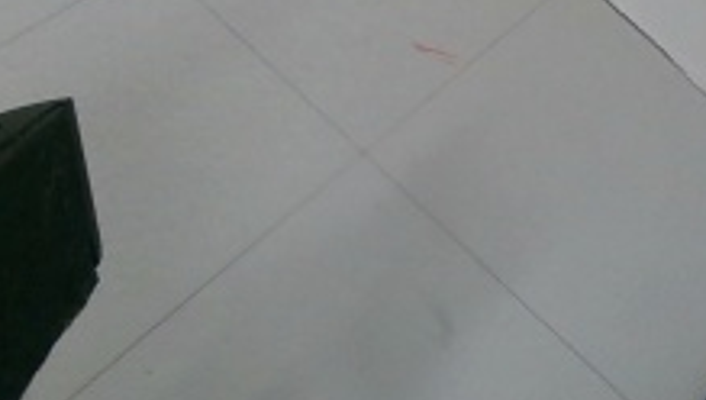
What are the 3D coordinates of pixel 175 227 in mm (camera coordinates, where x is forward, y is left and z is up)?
(181, 45, -7)

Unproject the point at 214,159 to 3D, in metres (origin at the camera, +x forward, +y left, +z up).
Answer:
(0.190, 0.037, 0.011)

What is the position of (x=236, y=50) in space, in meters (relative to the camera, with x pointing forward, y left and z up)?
(0.205, 0.033, 0.044)

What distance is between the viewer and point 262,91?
7.87 inches

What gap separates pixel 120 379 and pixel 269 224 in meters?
0.05

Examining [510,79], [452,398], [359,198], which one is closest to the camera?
[452,398]

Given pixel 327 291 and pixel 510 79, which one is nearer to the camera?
pixel 327 291

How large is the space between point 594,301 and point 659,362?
0.02m

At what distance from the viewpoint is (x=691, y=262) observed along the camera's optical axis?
18.7cm

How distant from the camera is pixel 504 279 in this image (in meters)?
0.18

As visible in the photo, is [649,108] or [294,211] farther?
[649,108]

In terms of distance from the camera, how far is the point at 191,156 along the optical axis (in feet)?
0.62

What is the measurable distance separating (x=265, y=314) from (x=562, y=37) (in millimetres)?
126

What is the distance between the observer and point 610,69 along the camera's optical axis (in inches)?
8.37

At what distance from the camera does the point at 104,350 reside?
0.17 metres

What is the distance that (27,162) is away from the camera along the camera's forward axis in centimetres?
7.7

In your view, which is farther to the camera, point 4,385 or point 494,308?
point 494,308

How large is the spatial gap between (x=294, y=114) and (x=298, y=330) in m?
0.06

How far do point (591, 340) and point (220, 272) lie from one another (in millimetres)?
95

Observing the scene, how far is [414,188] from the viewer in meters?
0.19

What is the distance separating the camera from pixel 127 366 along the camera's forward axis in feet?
0.54

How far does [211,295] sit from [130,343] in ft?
0.07

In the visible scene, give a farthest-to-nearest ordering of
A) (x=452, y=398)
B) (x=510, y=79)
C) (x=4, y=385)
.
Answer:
(x=510, y=79)
(x=452, y=398)
(x=4, y=385)
